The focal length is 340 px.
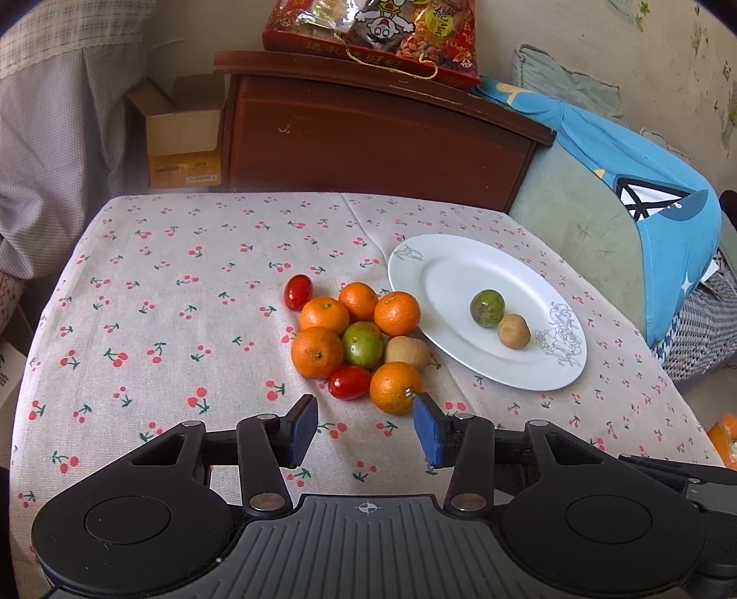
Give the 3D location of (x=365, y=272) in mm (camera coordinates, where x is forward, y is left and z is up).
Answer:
(289, 4, 39)

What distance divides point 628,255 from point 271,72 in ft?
1.555

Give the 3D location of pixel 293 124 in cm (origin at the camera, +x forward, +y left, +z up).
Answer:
(35.6, 9.1, 23.1)

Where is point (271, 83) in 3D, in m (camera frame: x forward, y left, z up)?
(0.312, 0.111, 0.266)

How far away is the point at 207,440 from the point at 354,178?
404mm

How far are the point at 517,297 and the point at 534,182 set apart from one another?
28.1 cm

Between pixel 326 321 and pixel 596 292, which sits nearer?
pixel 326 321

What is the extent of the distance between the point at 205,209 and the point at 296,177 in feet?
0.438

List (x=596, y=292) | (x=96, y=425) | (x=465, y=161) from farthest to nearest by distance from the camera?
(x=465, y=161) → (x=596, y=292) → (x=96, y=425)

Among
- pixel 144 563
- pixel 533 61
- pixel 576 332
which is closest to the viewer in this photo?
pixel 144 563

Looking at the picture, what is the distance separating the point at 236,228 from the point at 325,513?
11.86 inches

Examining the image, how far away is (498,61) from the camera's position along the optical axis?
639 mm

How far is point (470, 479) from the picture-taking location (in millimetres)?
68

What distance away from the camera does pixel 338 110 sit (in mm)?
357

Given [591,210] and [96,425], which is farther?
[591,210]

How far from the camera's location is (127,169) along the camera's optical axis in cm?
40.0

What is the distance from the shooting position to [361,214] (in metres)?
0.377

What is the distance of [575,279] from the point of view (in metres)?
0.405

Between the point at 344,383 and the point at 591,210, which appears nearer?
the point at 344,383

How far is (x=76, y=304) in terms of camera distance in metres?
0.187

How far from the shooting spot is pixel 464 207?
479mm

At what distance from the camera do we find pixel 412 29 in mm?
430

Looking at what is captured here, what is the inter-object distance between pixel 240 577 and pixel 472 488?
0.162 feet
